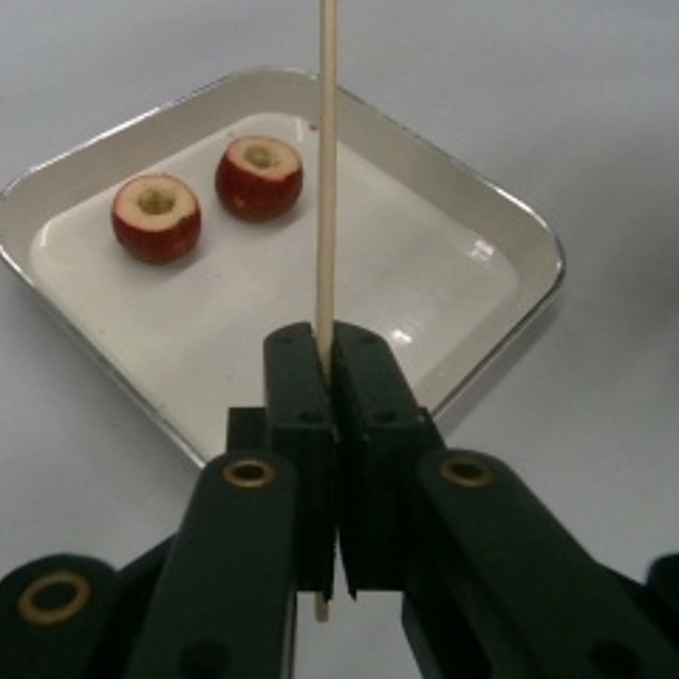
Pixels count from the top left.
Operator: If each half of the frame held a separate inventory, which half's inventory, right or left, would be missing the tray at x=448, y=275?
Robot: Left
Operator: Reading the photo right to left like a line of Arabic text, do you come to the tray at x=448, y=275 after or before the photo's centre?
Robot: Before
